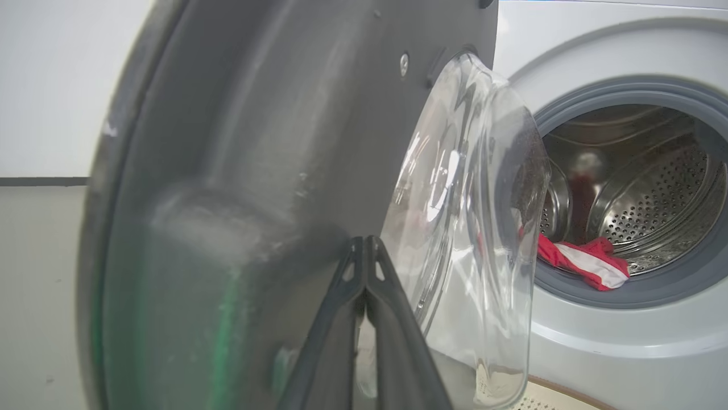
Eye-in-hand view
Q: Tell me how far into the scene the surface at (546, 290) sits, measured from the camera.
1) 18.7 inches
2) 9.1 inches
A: 1
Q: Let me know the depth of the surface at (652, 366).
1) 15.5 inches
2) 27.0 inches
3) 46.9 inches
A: 1
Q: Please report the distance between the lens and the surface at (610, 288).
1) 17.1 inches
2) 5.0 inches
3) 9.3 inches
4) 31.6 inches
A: 1
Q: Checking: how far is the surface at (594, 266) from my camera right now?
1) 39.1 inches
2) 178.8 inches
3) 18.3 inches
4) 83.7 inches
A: 3
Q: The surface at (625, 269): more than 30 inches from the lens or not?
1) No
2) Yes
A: 1
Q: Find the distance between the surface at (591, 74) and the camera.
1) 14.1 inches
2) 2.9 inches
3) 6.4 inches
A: 1
